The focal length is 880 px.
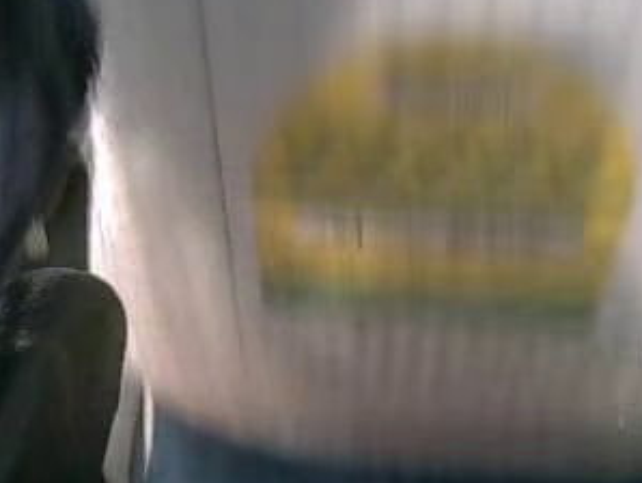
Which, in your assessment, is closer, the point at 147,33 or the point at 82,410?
the point at 82,410

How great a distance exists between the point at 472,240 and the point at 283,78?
0.189 ft

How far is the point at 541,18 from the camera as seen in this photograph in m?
0.163

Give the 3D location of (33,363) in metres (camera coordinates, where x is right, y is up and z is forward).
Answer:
(-0.024, -0.010, 0.073)

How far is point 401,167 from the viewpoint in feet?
0.613

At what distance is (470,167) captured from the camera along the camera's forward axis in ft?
0.609

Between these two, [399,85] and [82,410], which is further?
[399,85]

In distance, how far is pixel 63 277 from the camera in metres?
0.090

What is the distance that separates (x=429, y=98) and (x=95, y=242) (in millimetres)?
97

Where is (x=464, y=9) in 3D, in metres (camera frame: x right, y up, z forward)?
(0.027, 0.043, 0.163)

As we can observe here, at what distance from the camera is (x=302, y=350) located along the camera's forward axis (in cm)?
23.3

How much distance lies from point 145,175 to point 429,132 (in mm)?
64

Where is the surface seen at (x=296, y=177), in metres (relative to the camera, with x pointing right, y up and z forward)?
(-0.005, 0.014, 0.191)

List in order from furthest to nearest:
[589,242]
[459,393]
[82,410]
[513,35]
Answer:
1. [459,393]
2. [589,242]
3. [513,35]
4. [82,410]

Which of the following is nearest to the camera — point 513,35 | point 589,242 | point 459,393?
point 513,35

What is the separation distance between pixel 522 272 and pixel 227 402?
0.102 metres

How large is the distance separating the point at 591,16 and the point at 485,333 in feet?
0.283

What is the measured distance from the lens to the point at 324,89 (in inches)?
6.93

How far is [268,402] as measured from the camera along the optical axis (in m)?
0.255

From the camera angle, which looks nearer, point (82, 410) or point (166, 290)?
point (82, 410)

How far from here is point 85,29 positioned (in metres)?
0.170

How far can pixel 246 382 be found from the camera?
0.250 meters
